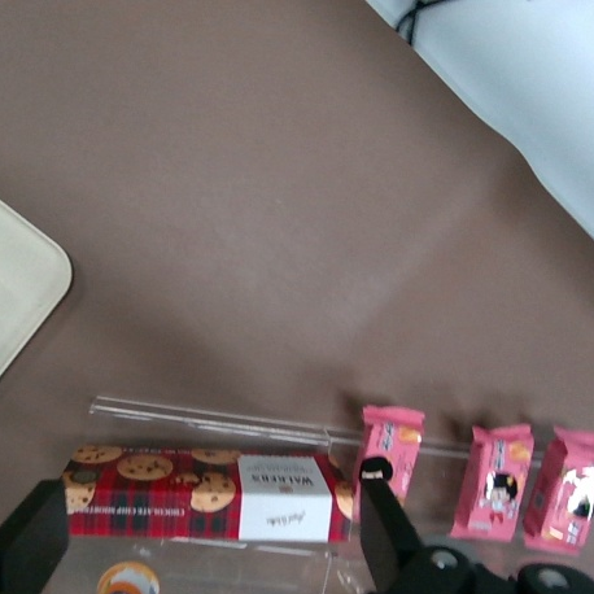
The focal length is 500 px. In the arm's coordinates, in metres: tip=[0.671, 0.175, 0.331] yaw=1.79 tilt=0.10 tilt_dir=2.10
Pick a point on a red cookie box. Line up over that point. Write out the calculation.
Red cookie box: pixel (200, 493)
Going straight down, the gripper lands at: (207, 333)
Offset right in the picture ≈ -0.010 m
Offset up in the picture ≈ -0.111 m
Picture right, in the arm's axes = (cos(yaw), sin(yaw)) = (cos(1.79), sin(1.79)) = (-0.217, 0.976)
Picture up, in the arm's axes = (-sin(yaw), cos(yaw)) = (-0.976, -0.217)
Move = offset right · picture right + offset up · picture up = -0.010 · (-0.217, 0.976) + (-0.111) · (-0.976, -0.217) = (0.111, 0.014) m
Goal = tip + move = (0.671, 0.175) + (0.111, 0.014) = (0.782, 0.189) m
Length of the move = √(0.111² + 0.014²) = 0.112 m
Lined up already (within 0.02 m)? 0.112 ≥ 0.02, so no
